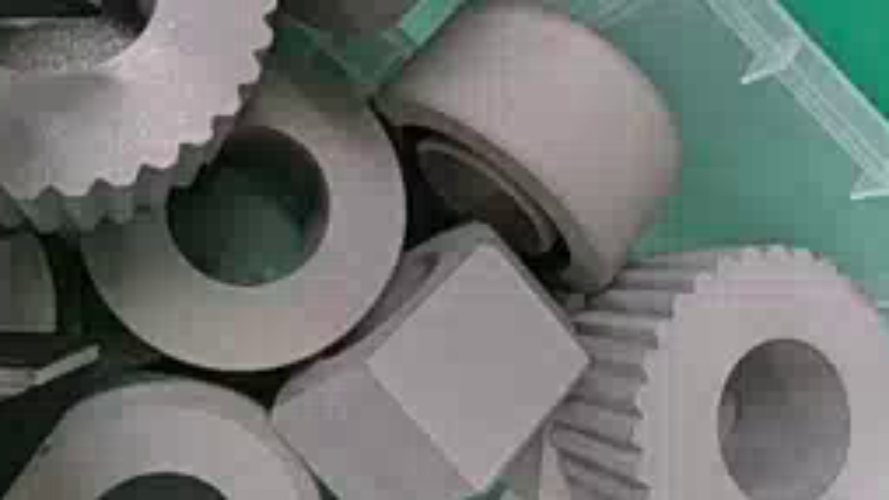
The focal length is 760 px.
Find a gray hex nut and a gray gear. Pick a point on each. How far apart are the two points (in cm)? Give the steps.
Gray hex nut: pixel (407, 417), depth ≈ 20.0 cm
Gray gear: pixel (57, 120), depth ≈ 16.1 cm
Gap across the image ≈ 10.6 cm
Depth gap = 20.0 - 16.1 = 3.9 cm
Distance = √(gap across the image² + depth gap²) = √(10.6² + 3.9²) = 11.3 cm
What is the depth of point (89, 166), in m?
0.161
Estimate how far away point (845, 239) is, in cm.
23.2
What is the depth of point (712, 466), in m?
0.212
